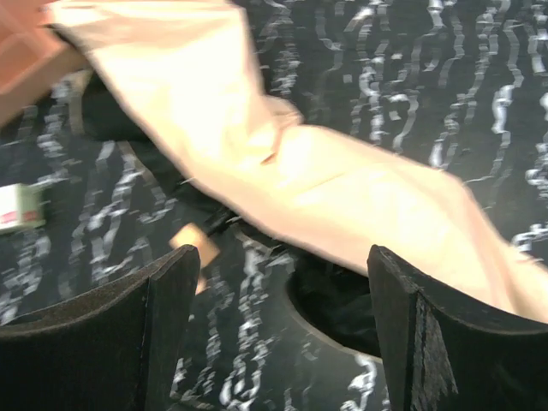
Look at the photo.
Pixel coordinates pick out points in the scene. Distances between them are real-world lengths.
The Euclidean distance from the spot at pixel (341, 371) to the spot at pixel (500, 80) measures 0.36 meters.
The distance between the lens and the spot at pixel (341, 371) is 0.41 meters.
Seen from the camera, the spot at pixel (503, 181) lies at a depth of 0.37 meters.
